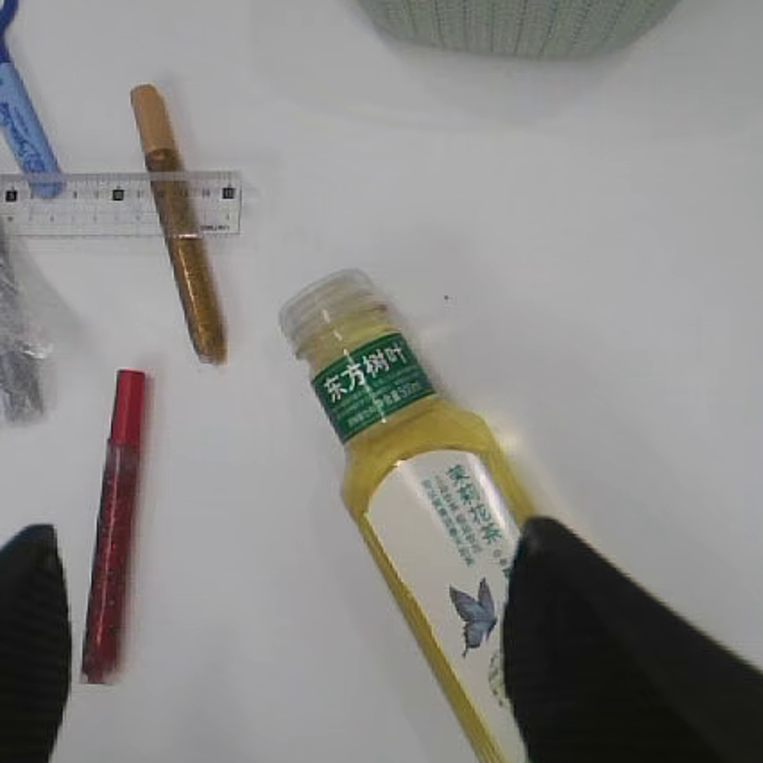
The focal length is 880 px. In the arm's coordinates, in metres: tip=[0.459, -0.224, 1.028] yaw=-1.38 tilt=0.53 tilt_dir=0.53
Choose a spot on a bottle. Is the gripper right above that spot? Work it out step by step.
Bottle: pixel (436, 502)
Where the gripper would land: (376, 472)
Error right in the picture: about 0.021 m
Error up in the picture: about -0.009 m
Picture right, in the arm's axes = (cos(yaw), sin(yaw)) = (cos(-1.38), sin(-1.38)) = (0.190, -0.982)
Picture up, in the arm's axes = (-sin(yaw), cos(yaw)) = (0.982, 0.190)
Move = error right * picture right + error up * picture up = 0.021 * (0.190, -0.982) + (-0.009) * (0.982, 0.190) = (-0.005, -0.022) m
New position = tip + move = (0.459, -0.224) + (-0.005, -0.022) = (0.454, -0.246) m
Length of the move = sqrt((-0.005)^2 + (-0.022)^2) = 0.023 m
Lined up (within 0.02 m)? 0.023 >= 0.02, so no
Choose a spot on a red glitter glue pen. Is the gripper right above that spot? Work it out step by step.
Red glitter glue pen: pixel (120, 468)
Where the gripper would land: (376, 472)
Error right in the picture: about -0.111 m
Error up in the picture: about -0.001 m
Picture right, in the arm's axes = (cos(yaw), sin(yaw)) = (cos(-1.38), sin(-1.38)) = (0.190, -0.982)
Picture up, in the arm's axes = (-sin(yaw), cos(yaw)) = (0.982, 0.190)
Move = error right * picture right + error up * picture up = -0.111 * (0.190, -0.982) + (-0.001) * (0.982, 0.190) = (-0.022, 0.109) m
New position = tip + move = (0.459, -0.224) + (-0.022, 0.109) = (0.437, -0.115) m
Length of the move = sqrt((-0.022)^2 + 0.109^2) = 0.111 m
Lined up (within 0.02 m)? 0.111 >= 0.02, so no
